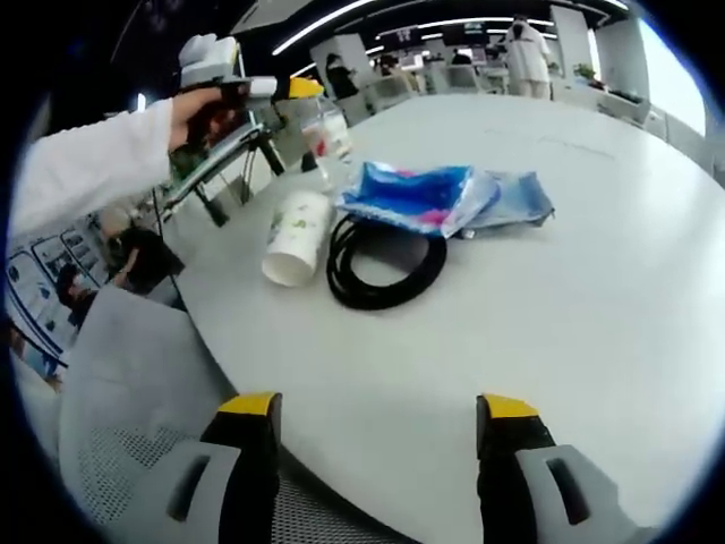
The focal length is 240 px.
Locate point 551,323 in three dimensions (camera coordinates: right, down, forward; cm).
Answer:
(12.3, 2.8, 13.2)

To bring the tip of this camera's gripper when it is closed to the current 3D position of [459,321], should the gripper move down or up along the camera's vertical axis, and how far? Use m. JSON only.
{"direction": "up", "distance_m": 0.029}

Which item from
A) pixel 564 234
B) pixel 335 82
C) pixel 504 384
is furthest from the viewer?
pixel 335 82

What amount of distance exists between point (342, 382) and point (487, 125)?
1.817 ft

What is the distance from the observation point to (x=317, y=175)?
1.428 feet

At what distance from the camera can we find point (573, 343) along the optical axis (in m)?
0.116

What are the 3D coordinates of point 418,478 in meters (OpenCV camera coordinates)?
(0.025, 0.112, 0.101)

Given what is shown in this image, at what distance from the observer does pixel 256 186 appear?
5.215ft

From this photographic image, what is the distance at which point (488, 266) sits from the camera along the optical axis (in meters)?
0.179

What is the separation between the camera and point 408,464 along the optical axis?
0.109 metres

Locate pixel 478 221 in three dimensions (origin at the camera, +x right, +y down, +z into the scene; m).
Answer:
(0.096, -0.056, 0.200)

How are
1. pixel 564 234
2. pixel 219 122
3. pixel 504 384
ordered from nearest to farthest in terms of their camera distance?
pixel 504 384 → pixel 564 234 → pixel 219 122

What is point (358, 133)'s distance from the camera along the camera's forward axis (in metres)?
0.589

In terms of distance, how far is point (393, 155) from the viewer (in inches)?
15.13

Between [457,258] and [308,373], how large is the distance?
0.498 ft

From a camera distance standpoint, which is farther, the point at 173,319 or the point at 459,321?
the point at 173,319

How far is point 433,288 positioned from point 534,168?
250 millimetres

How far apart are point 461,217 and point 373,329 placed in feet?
0.356

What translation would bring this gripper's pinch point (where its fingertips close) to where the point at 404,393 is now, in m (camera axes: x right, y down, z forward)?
(0.008, 0.015, 0.012)

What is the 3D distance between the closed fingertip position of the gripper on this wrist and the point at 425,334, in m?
0.046

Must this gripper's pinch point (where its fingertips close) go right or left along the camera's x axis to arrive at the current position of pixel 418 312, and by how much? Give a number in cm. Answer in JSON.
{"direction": "right", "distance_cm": 2.2}

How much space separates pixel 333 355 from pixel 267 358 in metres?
0.066

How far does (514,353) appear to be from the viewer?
0.430ft

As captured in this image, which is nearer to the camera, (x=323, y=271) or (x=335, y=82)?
(x=323, y=271)

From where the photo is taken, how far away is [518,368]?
0.124 metres

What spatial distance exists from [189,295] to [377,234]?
1.092 ft
